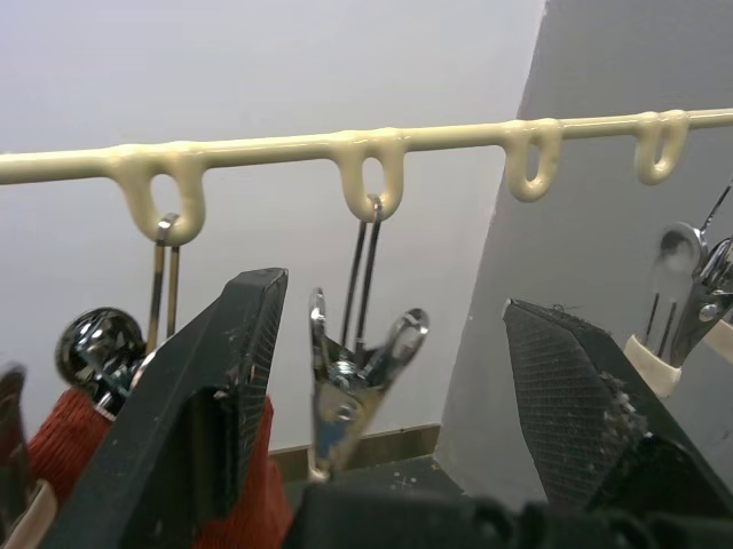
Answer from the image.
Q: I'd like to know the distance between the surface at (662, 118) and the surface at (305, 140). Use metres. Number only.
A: 0.132
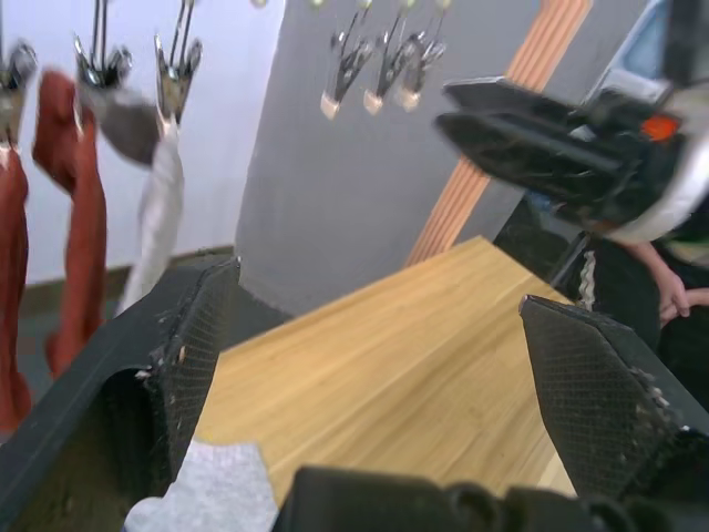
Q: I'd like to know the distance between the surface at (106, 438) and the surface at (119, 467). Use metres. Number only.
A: 0.007
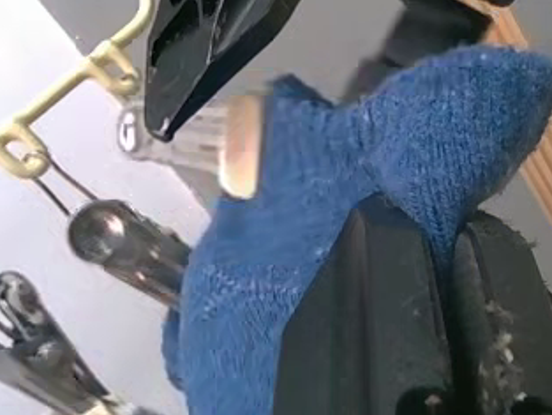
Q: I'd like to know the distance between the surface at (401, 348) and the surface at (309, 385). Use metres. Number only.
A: 0.009
